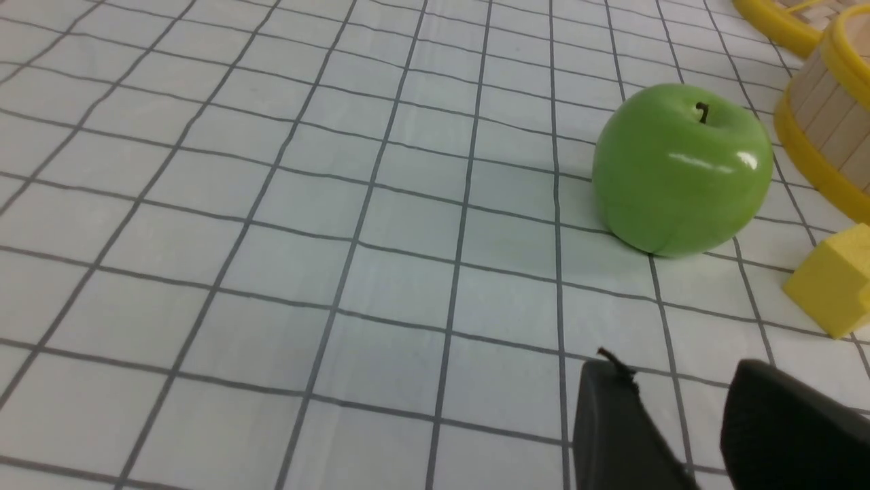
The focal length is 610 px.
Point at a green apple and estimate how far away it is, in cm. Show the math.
Pixel: (684, 152)
Edges: (599, 138), (759, 207)
Size in the image = sqrt((759 - 599)^2 + (207 - 138)^2) = 174 px
Real size ≈ 7.6 cm
Depth = focal length * real size / size in the image = 610 * 7.6 / 174 = 26.6 cm
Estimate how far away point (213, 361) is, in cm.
22.3
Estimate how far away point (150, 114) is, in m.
0.309
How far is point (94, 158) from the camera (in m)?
0.281
